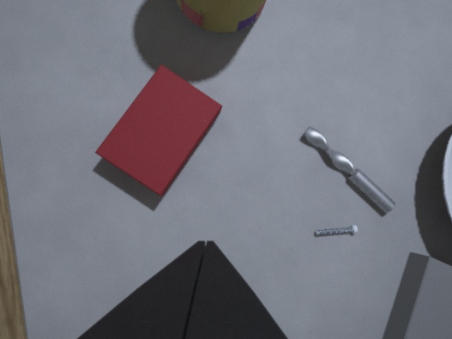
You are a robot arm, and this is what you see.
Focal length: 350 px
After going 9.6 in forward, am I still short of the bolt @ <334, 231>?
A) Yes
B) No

B) No

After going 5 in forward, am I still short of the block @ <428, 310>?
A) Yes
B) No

B) No

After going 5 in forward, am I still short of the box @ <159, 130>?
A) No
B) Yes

A) No

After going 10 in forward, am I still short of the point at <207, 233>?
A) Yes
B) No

B) No

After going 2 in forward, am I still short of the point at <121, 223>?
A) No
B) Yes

B) Yes

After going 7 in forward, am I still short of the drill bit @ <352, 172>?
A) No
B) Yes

A) No

